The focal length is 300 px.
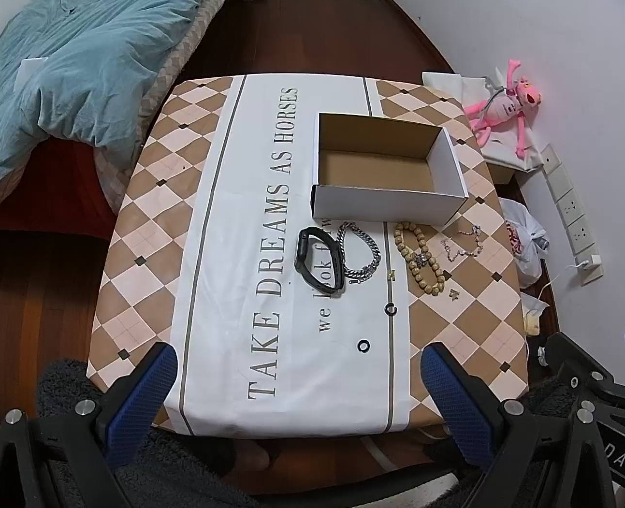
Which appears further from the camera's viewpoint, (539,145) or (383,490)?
(539,145)

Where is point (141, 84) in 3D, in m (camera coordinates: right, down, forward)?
(-0.306, -0.312, 0.409)

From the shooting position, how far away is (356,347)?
30.8cm

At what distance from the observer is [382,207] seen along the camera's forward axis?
338mm

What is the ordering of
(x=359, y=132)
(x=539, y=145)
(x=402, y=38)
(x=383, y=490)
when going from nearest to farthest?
(x=383, y=490) → (x=359, y=132) → (x=539, y=145) → (x=402, y=38)

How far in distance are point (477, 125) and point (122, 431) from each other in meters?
1.08

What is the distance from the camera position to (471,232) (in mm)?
372

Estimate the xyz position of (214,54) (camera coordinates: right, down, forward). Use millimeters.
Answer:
(-503, -1068, 1258)

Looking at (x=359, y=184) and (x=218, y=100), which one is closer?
(x=359, y=184)

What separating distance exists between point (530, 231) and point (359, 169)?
0.65 metres

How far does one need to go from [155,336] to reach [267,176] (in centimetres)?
25.1

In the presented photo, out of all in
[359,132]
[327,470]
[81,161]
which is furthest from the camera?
[327,470]

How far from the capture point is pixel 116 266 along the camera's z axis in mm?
328

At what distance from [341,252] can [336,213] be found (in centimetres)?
4.7

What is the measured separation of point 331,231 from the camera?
1.187ft

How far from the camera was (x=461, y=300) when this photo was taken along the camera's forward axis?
0.33 m

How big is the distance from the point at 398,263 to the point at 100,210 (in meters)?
0.58

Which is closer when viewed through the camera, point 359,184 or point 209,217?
point 209,217

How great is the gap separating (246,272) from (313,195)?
0.381 feet

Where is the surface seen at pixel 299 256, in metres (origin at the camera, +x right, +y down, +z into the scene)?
(-0.014, 0.003, 0.336)

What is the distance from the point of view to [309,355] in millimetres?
302

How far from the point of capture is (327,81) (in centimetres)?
48.4

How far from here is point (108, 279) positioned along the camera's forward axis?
32.0 centimetres
